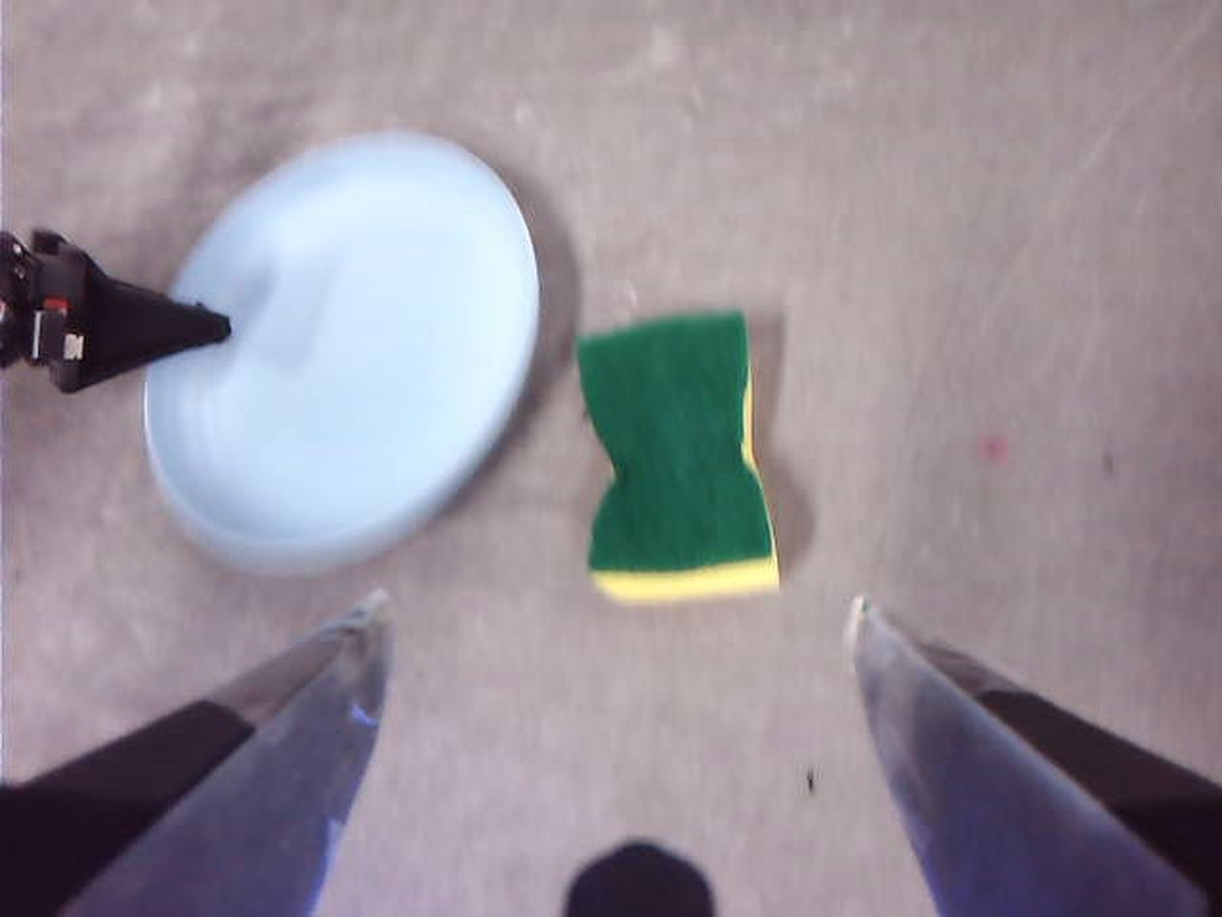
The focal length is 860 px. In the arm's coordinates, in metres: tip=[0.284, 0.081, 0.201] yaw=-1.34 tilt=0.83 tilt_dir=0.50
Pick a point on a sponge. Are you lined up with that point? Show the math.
Sponge: at (680, 526)
Spot straight below the gripper: (766, 747)
Gap right in the picture ≈ -0.023 m
Gap up in the picture ≈ 0.070 m
Picture right, in the arm's axes = (cos(yaw), sin(yaw)) = (cos(-1.34), sin(-1.34)) = (0.229, -0.973)
Picture up, in the arm's axes = (-sin(yaw), cos(yaw)) = (0.973, 0.229)
Move = gap right × picture right + gap up × picture up = -0.023 × (0.229, -0.973) + 0.070 × (0.973, 0.229) = (0.063, 0.038) m
New position = tip + move = (0.284, 0.081) + (0.063, 0.038) = (0.347, 0.119) m
Distance to move = √(0.063² + 0.038²) = 0.074 m
Lined up (within 0.02 m)? 0.074 ≥ 0.02, so no
